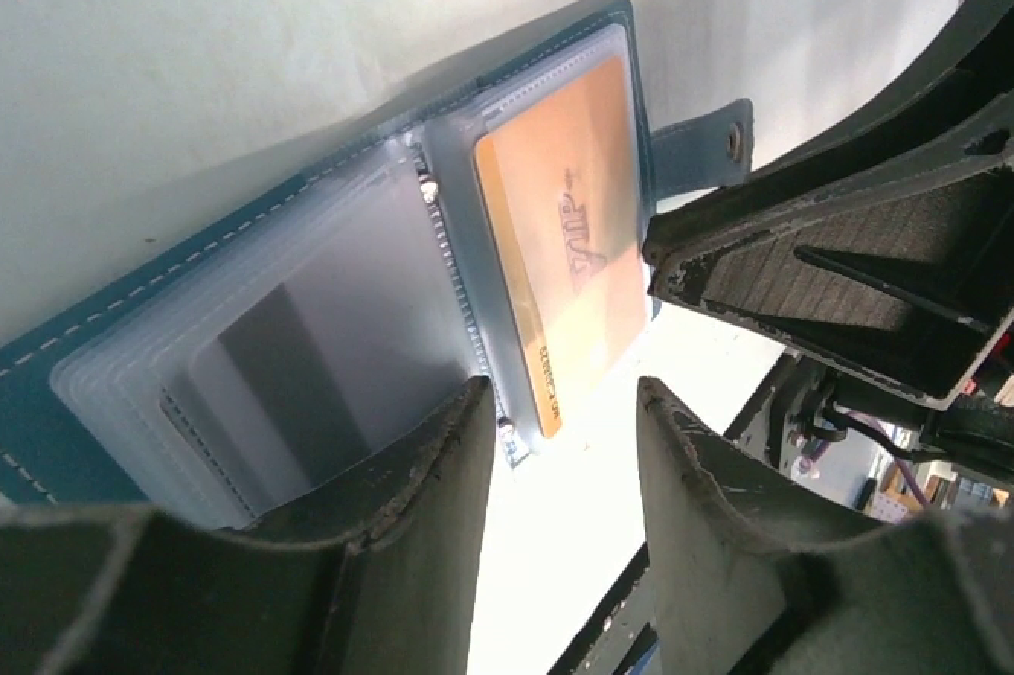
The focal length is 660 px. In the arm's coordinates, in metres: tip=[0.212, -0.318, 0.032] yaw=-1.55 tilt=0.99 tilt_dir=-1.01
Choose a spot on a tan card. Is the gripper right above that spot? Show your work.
Tan card: pixel (554, 157)
Where the gripper would land: (511, 369)
Error right in the picture ~ 0.016 m
Error up in the picture ~ 0.048 m
Picture right, in the arm's axes = (cos(yaw), sin(yaw)) = (cos(-1.55), sin(-1.55)) = (0.021, -1.000)
Picture up, in the arm's axes = (-sin(yaw), cos(yaw)) = (1.000, 0.021)
Move = error right * picture right + error up * picture up = 0.016 * (0.021, -1.000) + 0.048 * (1.000, 0.021) = (0.048, -0.015) m
Target = tip + move = (0.212, -0.318) + (0.048, -0.015) = (0.260, -0.333) m
Length of the move = sqrt(0.048**2 + (-0.015)**2) = 0.050 m
Lined up (within 0.02 m)? 0.050 >= 0.02, so no
